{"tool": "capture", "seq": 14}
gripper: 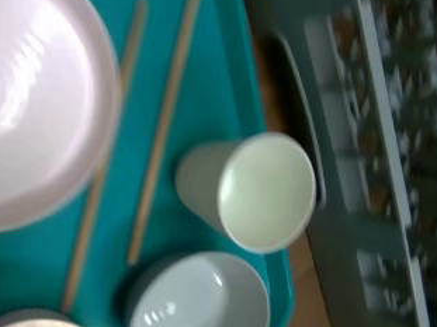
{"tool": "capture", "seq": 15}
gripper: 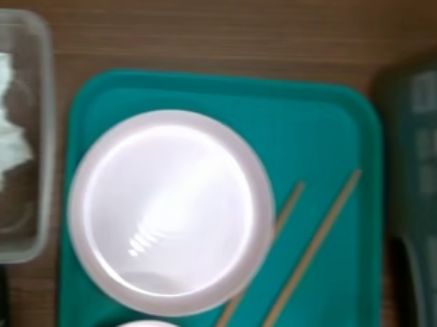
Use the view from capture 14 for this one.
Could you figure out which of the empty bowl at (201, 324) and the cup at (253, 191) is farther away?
empty bowl
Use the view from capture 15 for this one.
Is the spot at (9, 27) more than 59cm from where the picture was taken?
No
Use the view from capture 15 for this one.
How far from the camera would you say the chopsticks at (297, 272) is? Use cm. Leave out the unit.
45.6
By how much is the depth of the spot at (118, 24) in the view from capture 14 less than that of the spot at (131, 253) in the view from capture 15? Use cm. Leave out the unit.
8.0
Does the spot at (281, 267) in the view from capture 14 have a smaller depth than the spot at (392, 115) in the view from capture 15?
Yes
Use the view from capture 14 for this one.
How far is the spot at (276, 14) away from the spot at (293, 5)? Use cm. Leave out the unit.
1.9
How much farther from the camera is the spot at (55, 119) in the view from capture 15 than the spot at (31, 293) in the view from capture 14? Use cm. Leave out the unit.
9.6
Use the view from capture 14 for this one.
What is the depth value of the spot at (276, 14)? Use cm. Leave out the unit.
36.5
